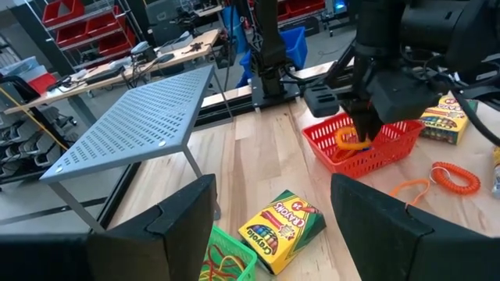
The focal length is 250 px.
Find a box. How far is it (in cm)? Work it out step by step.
Pixel: (285, 225)
Endpoints: (266, 208), (301, 248)
Span in pixels = √((301 − 266)² + (248 − 208)²) = 53 px
Physical span ≈ 7.3 cm
Depth = focal length × physical span / span in pixels = 250 × 7.3 / 53 = 34.4 cm
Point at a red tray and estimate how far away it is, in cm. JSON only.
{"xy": [393, 144], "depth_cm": 36.7}
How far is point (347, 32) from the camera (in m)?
3.513
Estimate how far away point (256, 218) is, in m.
0.357
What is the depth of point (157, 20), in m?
2.588
